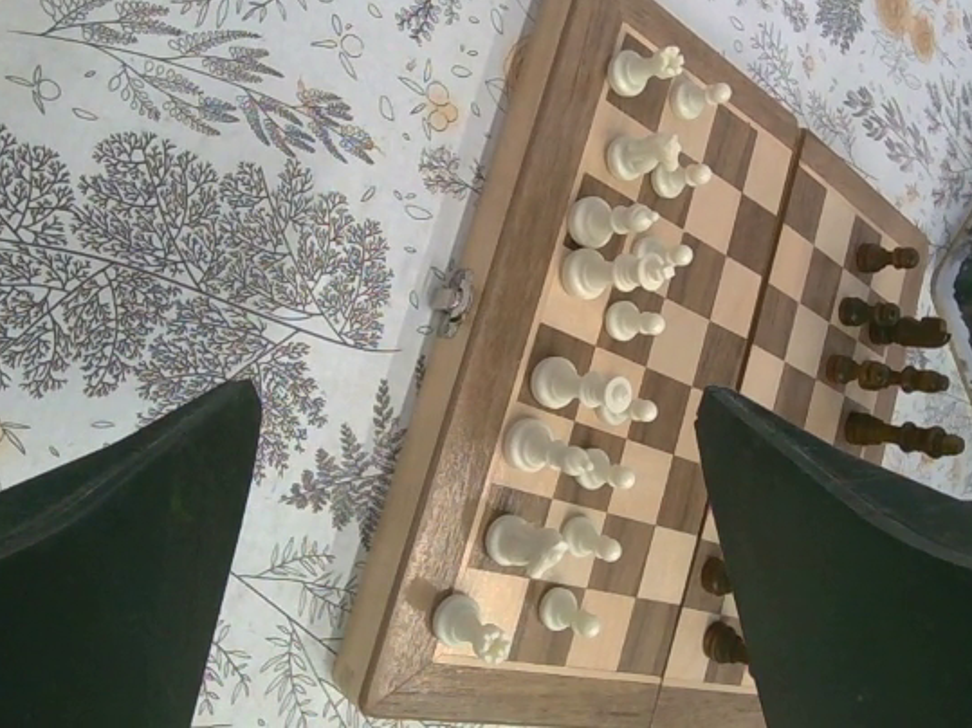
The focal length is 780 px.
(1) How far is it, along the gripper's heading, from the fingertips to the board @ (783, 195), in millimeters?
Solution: 198 millimeters from the fingertips.
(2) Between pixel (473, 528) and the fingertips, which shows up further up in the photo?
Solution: In the photo, the fingertips appear further up.
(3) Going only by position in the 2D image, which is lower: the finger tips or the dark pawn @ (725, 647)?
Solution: In the 2D image, the dark pawn @ (725, 647) appears lower than the finger tips.
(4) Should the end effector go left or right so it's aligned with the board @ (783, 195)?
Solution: Right!
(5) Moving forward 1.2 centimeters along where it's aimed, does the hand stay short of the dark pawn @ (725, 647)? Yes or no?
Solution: yes
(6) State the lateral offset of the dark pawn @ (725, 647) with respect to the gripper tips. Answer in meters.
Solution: My estimate is 0.108 meters to the right.
